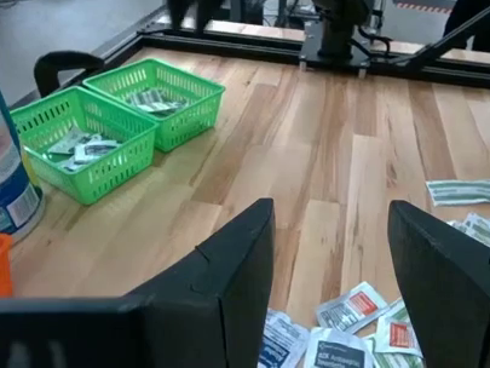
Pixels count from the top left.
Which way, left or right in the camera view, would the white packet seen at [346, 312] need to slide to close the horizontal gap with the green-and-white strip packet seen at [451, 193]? right
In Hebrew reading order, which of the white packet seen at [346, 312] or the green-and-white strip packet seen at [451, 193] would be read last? the white packet
